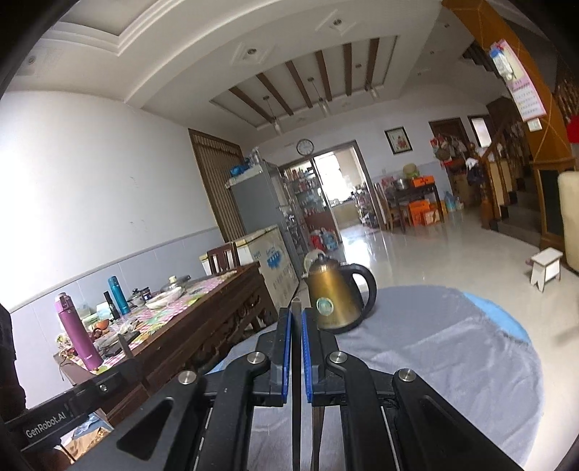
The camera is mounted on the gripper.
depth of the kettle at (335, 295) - 0.60 m
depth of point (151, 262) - 1.56 m
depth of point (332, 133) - 4.18 m
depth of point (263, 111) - 3.06 m
